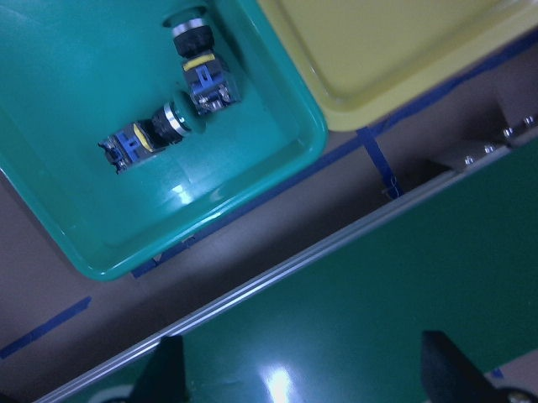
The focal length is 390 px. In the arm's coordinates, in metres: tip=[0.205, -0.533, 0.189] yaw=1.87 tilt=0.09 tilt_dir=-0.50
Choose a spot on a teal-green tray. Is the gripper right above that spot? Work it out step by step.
Teal-green tray: at (88, 67)
Spot straight below the gripper: (298, 227)
Error right in the image ≈ -0.173 m
Error up in the image ≈ 0.142 m
Image right, in the arm's axes = (cos(yaw), sin(yaw)) = (cos(1.87), sin(1.87)) = (-0.295, 0.956)
Image up, in the arm's axes = (-sin(yaw), cos(yaw)) = (-0.956, -0.295)
Move = error right × image right + error up × image up = -0.173 × (-0.295, 0.956) + 0.142 × (-0.956, -0.295) = (-0.085, -0.207) m
New position = tip + move = (0.205, -0.533) + (-0.085, -0.207) = (0.120, -0.740) m
Distance to move = √((-0.085)² + (-0.207)²) = 0.224 m
Lined up (within 0.02 m)? 0.224 ≥ 0.02, so no
